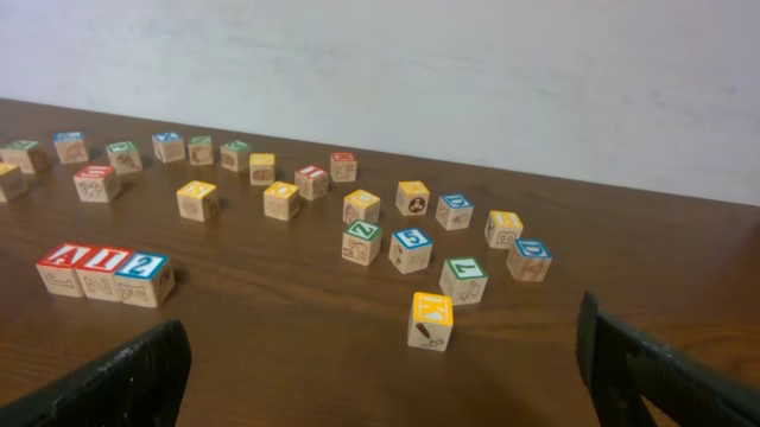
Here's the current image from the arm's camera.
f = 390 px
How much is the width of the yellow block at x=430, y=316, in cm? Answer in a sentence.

The estimated width of the yellow block at x=430, y=316 is 3.2 cm.

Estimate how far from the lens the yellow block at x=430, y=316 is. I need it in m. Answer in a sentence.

In camera coordinates, the yellow block at x=430, y=316 has a depth of 0.290 m.

